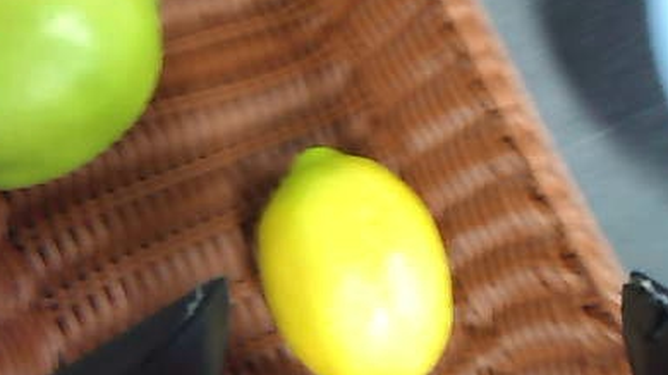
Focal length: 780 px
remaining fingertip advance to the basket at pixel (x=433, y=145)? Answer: 15.2 cm
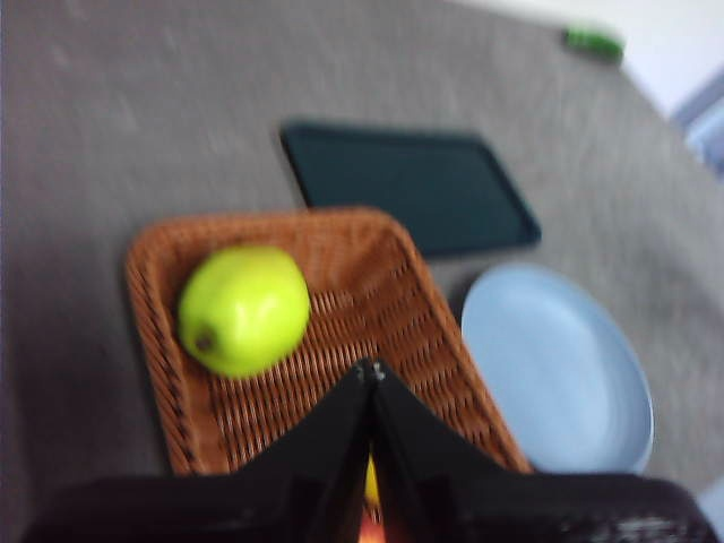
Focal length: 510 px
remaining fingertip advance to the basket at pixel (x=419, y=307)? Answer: 22.2 cm
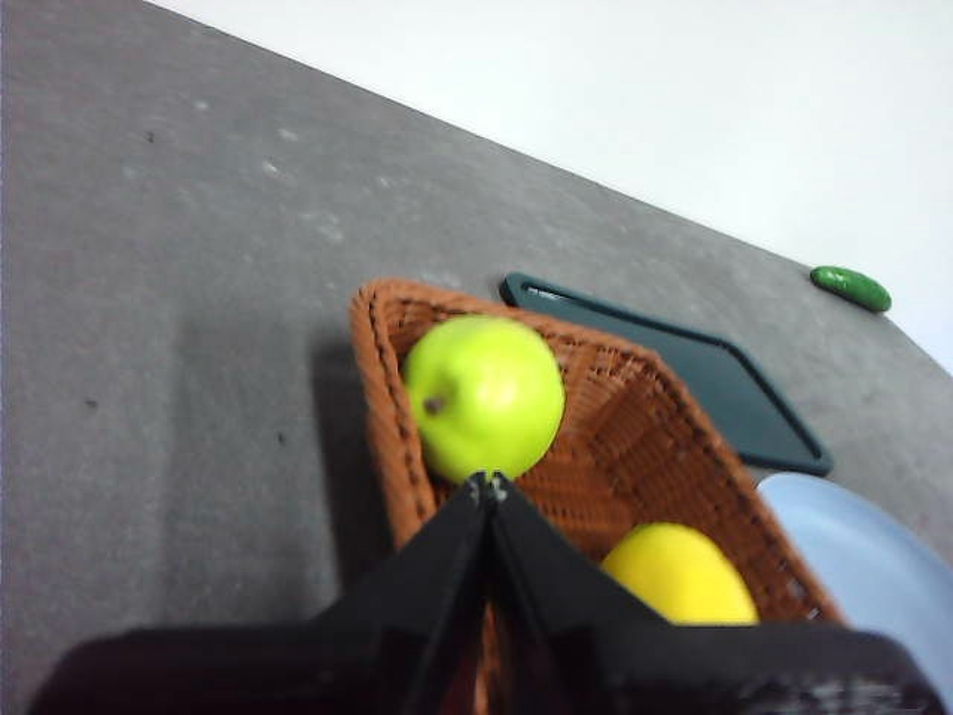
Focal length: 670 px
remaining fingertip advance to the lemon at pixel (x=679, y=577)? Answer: 9.3 cm
